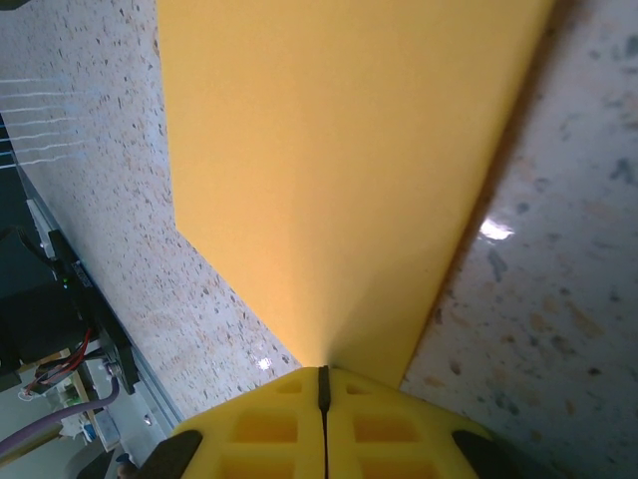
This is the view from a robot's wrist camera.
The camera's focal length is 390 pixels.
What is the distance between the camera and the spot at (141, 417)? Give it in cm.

36.0 cm

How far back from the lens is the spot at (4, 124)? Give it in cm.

48.8 cm

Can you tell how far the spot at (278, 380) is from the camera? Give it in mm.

82 mm

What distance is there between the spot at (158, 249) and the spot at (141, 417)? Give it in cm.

26.9 cm

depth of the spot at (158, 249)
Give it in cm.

16.7 cm

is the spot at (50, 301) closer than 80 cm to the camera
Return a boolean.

True

